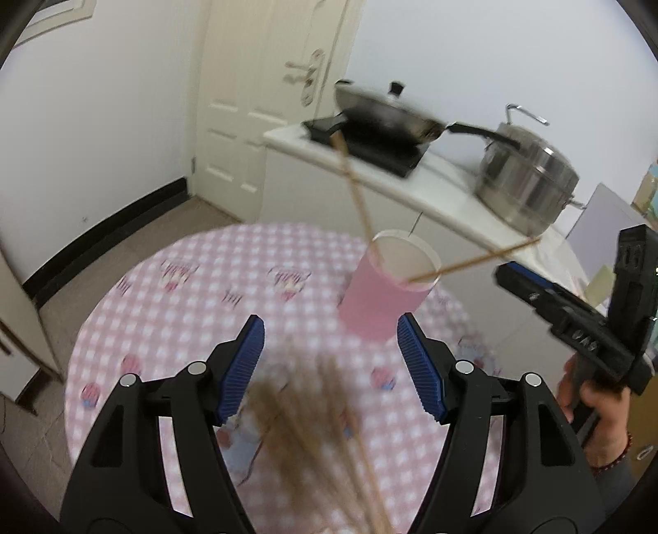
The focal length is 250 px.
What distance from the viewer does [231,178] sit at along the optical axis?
1329 mm

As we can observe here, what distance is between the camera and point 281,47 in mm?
800

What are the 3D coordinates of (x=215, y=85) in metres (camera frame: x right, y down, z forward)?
(-0.611, -0.884, 1.026)

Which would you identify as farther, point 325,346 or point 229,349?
point 325,346

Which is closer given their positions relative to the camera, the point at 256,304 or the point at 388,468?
the point at 388,468

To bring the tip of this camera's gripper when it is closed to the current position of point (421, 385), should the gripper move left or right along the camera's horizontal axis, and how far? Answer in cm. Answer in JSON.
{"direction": "right", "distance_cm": 3.4}

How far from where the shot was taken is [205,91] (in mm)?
1069

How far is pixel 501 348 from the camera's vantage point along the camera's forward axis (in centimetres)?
53.2

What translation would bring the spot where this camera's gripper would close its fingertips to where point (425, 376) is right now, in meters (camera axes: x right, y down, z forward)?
(0.034, 0.010, -0.051)

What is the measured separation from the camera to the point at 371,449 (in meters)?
0.19

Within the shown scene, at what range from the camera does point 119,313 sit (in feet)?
0.71

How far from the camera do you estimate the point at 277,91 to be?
3.057 feet

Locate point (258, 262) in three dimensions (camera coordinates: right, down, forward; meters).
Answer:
(-0.098, 0.013, 0.335)

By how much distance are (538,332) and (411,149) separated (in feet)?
1.88

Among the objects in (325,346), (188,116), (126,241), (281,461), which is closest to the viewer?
(281,461)

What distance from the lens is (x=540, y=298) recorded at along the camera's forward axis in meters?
0.13

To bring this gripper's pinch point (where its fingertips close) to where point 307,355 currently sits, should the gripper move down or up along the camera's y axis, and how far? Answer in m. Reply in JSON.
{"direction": "down", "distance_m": 0.074}

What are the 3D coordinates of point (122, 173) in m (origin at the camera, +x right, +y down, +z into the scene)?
(-1.170, -0.444, 1.020)

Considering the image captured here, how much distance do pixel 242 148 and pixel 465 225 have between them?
44.87 inches

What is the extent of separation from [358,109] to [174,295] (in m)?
0.53

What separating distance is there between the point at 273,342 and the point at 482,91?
3.021 ft

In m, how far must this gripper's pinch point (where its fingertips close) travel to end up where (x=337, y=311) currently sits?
0.18

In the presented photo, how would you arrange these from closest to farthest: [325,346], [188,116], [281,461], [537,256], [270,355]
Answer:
1. [281,461]
2. [270,355]
3. [325,346]
4. [537,256]
5. [188,116]

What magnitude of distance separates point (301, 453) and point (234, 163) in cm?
137.4

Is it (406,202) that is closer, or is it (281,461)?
(281,461)

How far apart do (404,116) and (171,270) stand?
0.53 m

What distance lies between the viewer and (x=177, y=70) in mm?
958
